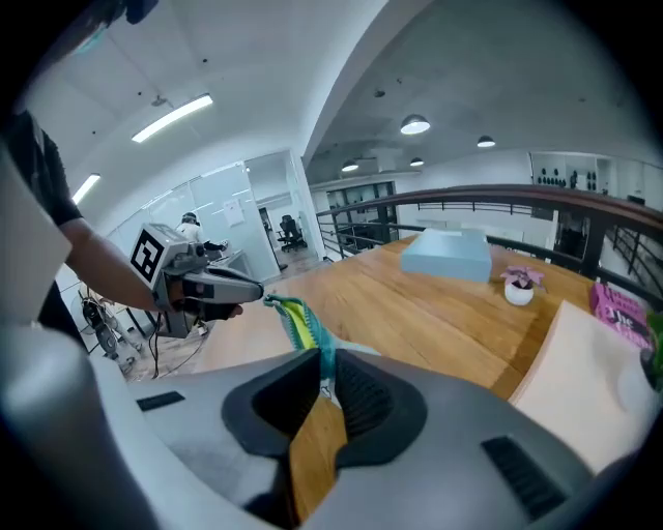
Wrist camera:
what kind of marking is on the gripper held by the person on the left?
a black and white square marker
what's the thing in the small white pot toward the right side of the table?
it's a little plant with pinkish-purple leaves or petals.
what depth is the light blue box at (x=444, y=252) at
I'd say 36.7 cm.
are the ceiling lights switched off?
no, they're on
